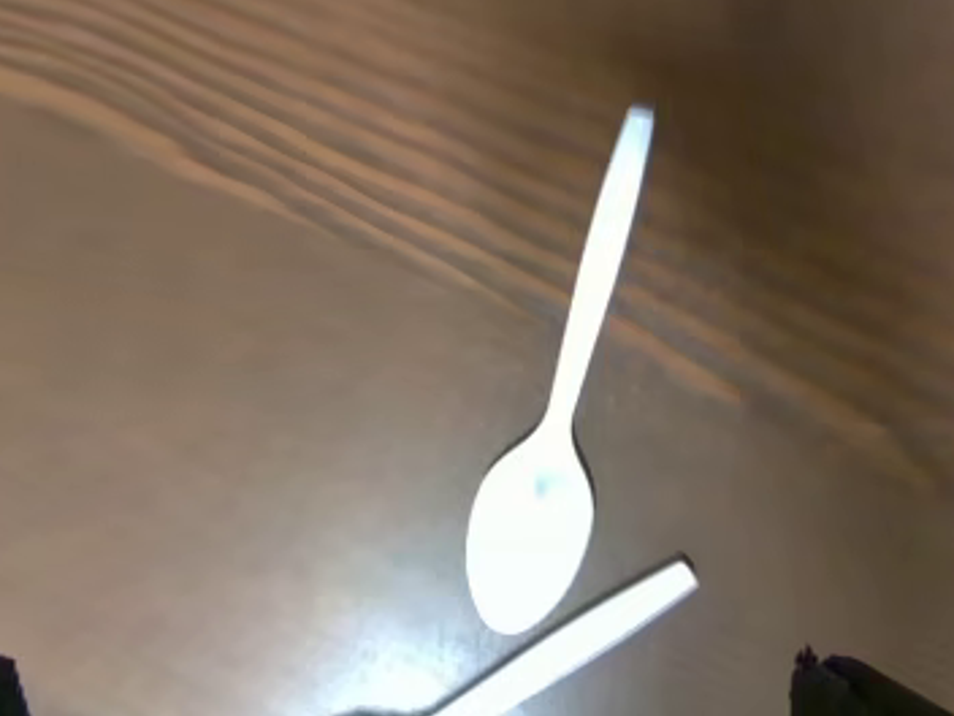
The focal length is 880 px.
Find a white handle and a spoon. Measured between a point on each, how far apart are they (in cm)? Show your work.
White handle: at (619, 196), depth ≈ 27.7 cm
Spoon: at (529, 530), depth ≈ 28.1 cm
Gap in the image plane ≈ 10.9 cm
Depth gap = 28.1 − 27.7 = 0.4 cm
Distance = √(gap in the image plane² + depth gap²) = √(10.9² + 0.4²) = 10.9 cm
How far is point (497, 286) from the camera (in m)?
0.284
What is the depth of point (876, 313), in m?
0.266
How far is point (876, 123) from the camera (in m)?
0.266
